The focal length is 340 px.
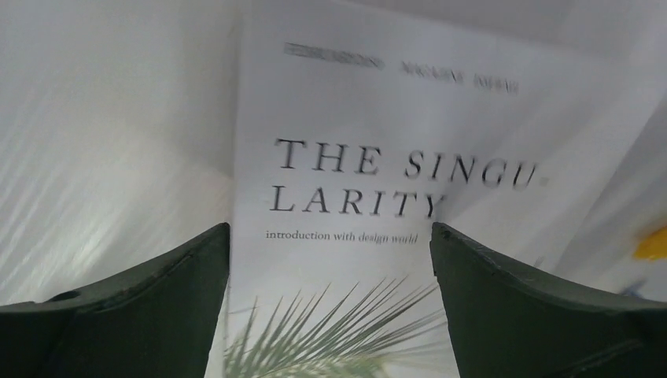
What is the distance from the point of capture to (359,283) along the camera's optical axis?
0.606ft

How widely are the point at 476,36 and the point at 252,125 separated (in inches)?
4.39

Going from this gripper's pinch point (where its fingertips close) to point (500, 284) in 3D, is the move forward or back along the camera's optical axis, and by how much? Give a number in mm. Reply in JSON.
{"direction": "back", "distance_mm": 63}

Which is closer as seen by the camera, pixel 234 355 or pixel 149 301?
pixel 149 301

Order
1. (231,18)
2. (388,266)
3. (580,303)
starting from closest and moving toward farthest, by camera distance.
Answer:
(580,303), (231,18), (388,266)

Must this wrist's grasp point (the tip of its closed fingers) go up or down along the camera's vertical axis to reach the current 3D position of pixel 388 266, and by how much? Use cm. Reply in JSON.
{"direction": "down", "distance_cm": 2.4}

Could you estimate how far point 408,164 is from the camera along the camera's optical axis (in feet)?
0.560

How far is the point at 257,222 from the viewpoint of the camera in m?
0.157

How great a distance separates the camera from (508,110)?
175 millimetres

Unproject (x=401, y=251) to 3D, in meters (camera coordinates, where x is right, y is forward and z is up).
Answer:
(0.037, 0.188, -0.034)

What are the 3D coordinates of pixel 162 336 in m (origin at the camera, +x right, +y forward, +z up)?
(-0.045, 0.088, -0.038)

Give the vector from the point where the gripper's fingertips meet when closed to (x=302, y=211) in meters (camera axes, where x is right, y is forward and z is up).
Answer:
(-0.014, 0.013, 0.008)

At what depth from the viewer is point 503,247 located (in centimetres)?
21.9

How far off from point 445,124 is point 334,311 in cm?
11.4

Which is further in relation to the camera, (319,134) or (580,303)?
(319,134)

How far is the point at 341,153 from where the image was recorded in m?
0.158

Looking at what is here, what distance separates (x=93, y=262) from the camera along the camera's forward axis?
0.574 feet

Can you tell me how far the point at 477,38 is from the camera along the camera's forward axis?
15.7 centimetres

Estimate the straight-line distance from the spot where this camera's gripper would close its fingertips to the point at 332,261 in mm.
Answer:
33

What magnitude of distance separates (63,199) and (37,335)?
0.435 feet

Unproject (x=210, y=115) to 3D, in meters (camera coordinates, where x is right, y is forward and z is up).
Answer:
(-0.056, 0.150, 0.034)

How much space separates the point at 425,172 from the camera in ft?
0.576

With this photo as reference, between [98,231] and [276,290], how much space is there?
0.093m

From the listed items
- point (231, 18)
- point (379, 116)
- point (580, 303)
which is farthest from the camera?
point (379, 116)

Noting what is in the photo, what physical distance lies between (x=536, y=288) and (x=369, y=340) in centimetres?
14.1

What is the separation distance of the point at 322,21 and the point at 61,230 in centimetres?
15.7

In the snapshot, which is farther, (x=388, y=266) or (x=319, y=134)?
(x=388, y=266)
